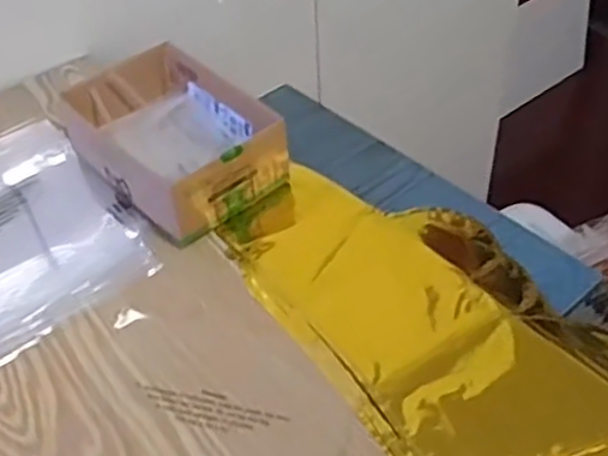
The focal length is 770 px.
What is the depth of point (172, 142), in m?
0.655
